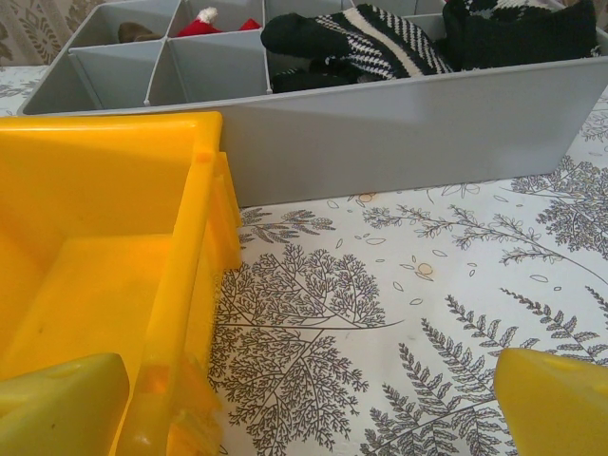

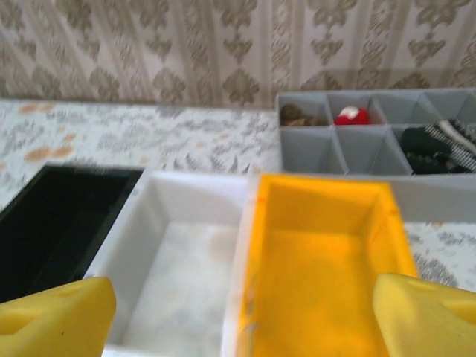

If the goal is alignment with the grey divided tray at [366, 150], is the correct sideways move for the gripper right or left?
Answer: Right.
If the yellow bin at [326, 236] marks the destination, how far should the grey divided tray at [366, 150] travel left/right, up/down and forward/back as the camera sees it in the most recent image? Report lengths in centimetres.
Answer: 5.9cm to the left; 9.6cm down; 3.4cm back.
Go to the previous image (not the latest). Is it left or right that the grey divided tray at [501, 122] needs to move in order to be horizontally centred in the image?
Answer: Left.
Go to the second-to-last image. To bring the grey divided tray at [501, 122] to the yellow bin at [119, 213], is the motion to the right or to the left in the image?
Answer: Left.
